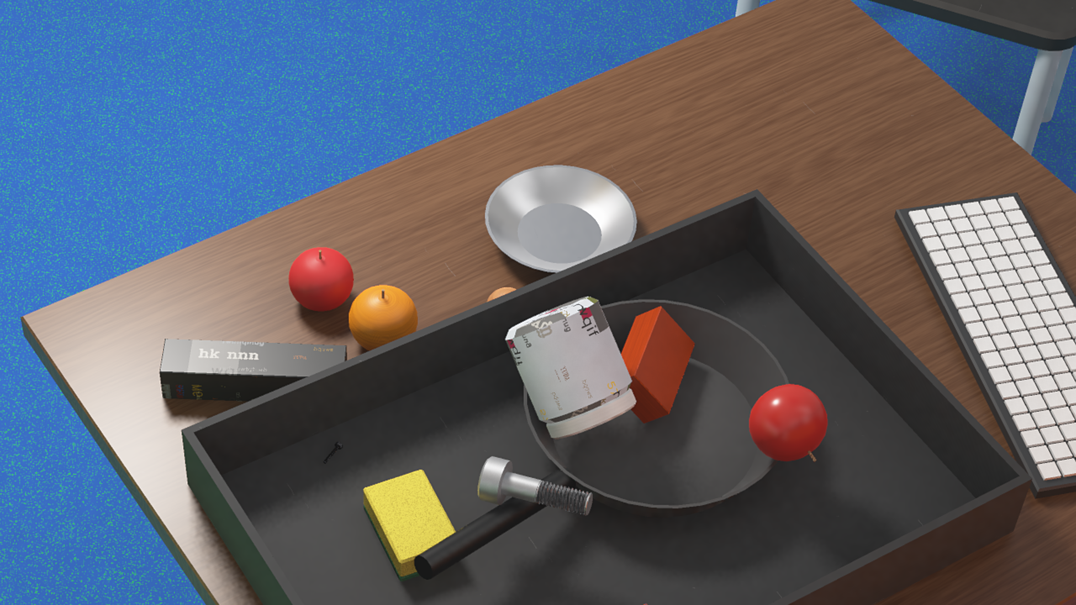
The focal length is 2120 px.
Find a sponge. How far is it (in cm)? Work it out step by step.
Position in the image: (406, 519)
Edge pixels: (378, 538), (442, 506)
Apparent size = √((442 − 378)² + (538 − 506)²) = 72 px
True size ≈ 6.0 cm
Distance from the camera = focal length × true size / apparent size = 2120 × 6.0 / 72 = 176.7 cm
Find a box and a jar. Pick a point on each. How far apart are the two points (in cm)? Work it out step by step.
Box: pixel (239, 367), depth ≈ 188.4 cm
Jar: pixel (572, 367), depth ≈ 179.6 cm
Gap across the image ≈ 29.5 cm
Depth gap = 188.4 − 179.6 = 8.8 cm
Distance = √(gap across the image² + depth gap²) = √(29.5² + 8.8²) = 30.8 cm
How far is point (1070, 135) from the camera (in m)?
3.104
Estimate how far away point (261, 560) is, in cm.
171.0
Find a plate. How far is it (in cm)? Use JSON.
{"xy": [558, 217], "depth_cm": 207.8}
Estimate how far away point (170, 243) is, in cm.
286.7
